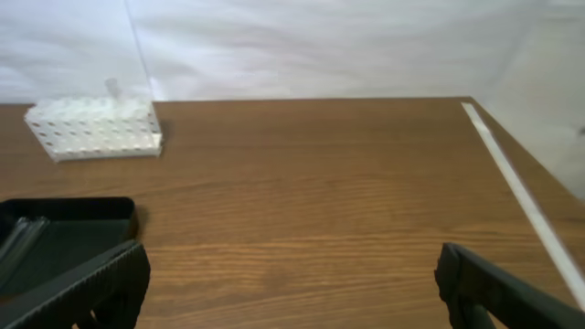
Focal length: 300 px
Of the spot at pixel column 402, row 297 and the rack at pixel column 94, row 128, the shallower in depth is the spot at pixel column 402, row 297.
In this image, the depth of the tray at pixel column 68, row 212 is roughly 17 inches.
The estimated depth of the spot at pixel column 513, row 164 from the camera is 22 inches.
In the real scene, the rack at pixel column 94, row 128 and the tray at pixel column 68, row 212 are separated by 6 inches, point to point.
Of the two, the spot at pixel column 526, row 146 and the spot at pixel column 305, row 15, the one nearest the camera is the spot at pixel column 305, row 15.
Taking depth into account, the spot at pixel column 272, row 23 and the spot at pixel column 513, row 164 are 21 inches apart.
